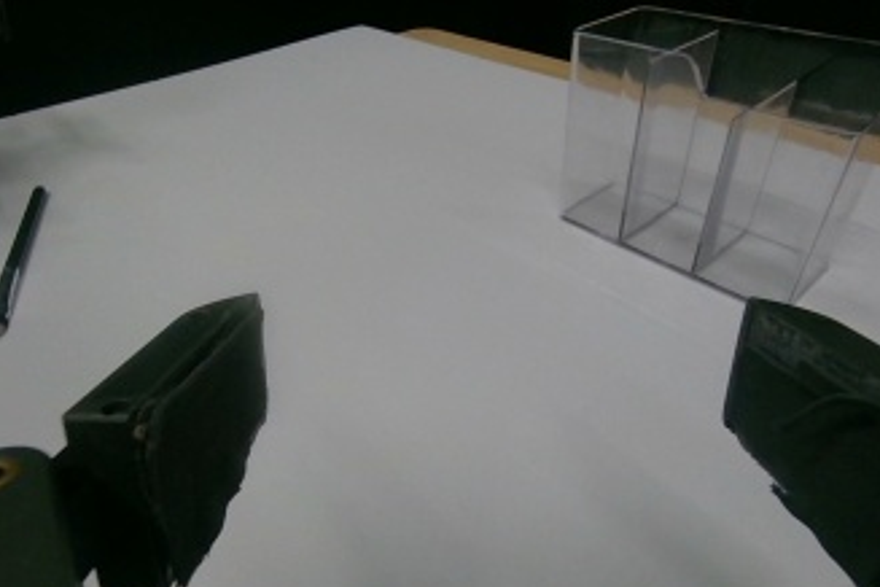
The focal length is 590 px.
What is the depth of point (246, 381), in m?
0.08
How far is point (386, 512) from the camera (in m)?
0.20
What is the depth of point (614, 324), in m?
0.26
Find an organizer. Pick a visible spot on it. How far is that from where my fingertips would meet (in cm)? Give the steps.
Where the fingertips would meet: pixel (484, 335), depth ~ 11.2 cm
Organizer: pixel (733, 114), depth ~ 23.7 cm
Forward = object depth - fingertip depth = 23.7 - 11.2 = 12.5 cm
Right of the fingertips ~ 11.2 cm
Down from the fingertips ~ -8.3 cm
Distance = sqrt(forward**2 + right**2 + down**2) = sqrt(12.5**2 + 11.2**2 + (-8.3)**2) = 18.7 cm
